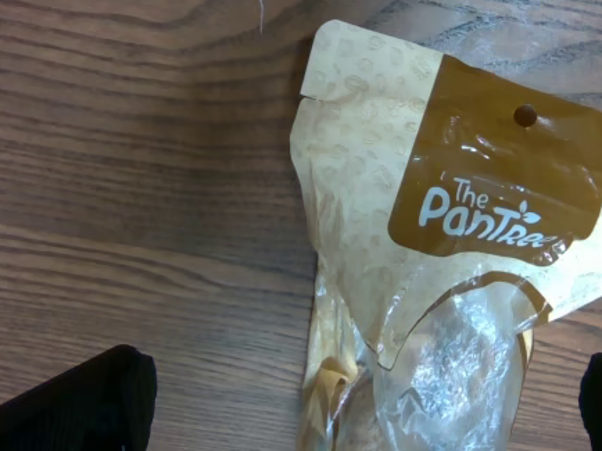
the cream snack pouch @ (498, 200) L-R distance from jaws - 4 centimetres right.
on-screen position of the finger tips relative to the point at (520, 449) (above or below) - Above.
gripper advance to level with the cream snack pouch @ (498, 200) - 6 centimetres.
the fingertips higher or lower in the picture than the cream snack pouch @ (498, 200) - Lower.
